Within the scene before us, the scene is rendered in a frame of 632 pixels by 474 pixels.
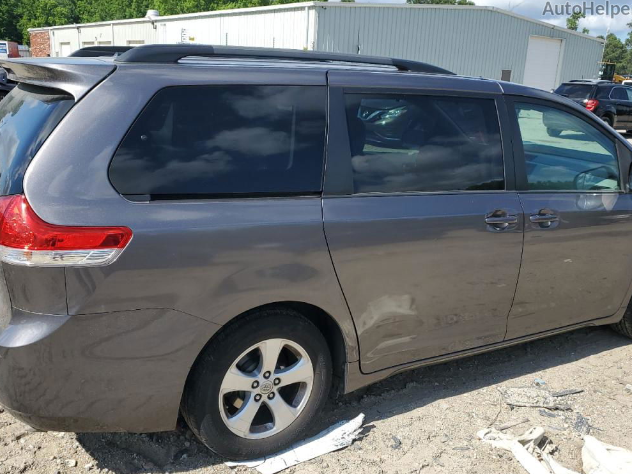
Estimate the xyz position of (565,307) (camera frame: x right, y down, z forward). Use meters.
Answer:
(1.60, 0.45, 4.09)

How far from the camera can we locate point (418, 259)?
10.9ft

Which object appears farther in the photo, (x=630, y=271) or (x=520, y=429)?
(x=630, y=271)

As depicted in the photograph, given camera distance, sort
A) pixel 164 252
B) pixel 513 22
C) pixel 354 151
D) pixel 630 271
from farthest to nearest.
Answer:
pixel 513 22 > pixel 630 271 > pixel 354 151 > pixel 164 252

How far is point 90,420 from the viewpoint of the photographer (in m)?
2.72

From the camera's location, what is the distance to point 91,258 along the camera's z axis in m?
2.53

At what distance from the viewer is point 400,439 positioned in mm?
3414

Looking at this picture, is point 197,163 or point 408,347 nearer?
point 197,163

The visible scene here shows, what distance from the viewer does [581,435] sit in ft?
11.6

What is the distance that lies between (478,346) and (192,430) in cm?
175

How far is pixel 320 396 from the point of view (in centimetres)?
328

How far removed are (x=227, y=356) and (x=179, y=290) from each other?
1.34 ft

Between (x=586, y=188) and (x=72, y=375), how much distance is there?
127 inches

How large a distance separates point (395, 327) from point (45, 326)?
1.68 m

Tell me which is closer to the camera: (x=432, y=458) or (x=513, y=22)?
(x=432, y=458)

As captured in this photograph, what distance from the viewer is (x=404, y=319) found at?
3380mm

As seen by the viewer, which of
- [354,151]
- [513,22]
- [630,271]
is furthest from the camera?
[513,22]

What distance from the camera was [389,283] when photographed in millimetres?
3247

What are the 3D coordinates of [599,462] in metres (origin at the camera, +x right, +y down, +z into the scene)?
(1.44, 1.15, 3.21)

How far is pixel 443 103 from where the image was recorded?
3.57m

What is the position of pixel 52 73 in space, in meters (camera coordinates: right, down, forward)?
(-1.13, -0.70, 2.87)

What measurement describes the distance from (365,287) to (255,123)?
36.8 inches

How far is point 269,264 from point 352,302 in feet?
1.68
